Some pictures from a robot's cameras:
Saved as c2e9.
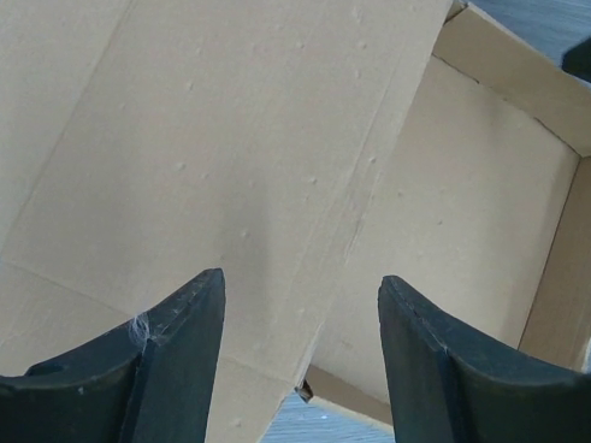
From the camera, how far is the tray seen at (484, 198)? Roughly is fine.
Approx. 36cm.
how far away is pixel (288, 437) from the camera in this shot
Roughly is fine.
Approx. 31cm.
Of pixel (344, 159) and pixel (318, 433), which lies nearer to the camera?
Pixel (344, 159).
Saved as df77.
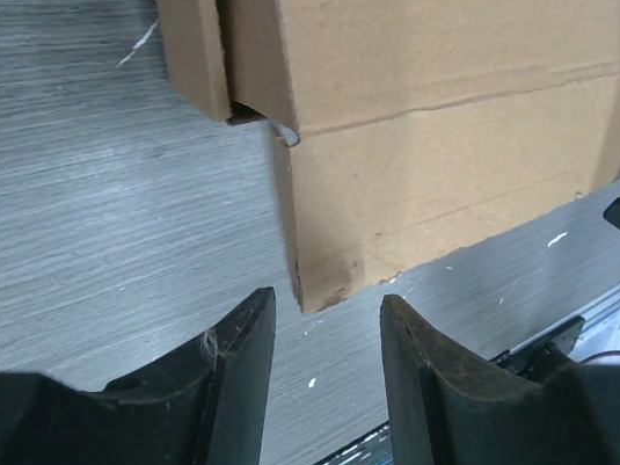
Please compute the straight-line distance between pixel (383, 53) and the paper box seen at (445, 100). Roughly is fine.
Approx. 3cm.
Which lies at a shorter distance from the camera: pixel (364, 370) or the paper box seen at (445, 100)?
The paper box seen at (445, 100).
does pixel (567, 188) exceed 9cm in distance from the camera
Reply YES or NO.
YES.
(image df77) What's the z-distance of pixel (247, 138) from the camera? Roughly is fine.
Approx. 23cm.
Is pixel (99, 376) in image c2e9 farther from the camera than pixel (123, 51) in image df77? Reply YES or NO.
NO.
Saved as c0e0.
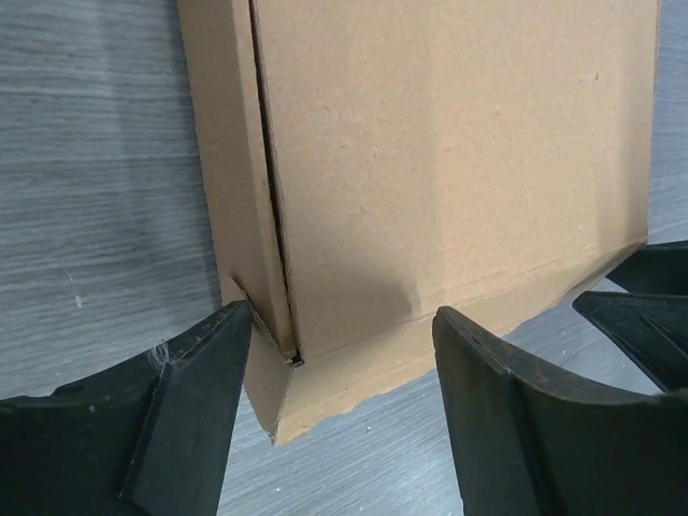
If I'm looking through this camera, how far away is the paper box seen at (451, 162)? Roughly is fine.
Approx. 16cm.
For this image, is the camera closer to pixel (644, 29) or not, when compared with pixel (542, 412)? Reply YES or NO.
NO.
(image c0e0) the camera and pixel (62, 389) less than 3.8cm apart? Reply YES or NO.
NO.
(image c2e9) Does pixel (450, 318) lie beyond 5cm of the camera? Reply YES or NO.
YES.
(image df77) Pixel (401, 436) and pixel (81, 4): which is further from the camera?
Pixel (81, 4).
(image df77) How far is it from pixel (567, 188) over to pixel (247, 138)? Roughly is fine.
Approx. 15cm.
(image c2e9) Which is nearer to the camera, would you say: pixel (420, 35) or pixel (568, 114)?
Pixel (420, 35).
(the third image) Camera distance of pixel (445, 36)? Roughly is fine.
Approx. 15cm.
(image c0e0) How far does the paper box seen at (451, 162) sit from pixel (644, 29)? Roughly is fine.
Approx. 17cm.
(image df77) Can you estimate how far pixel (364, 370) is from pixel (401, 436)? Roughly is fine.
Approx. 30cm.
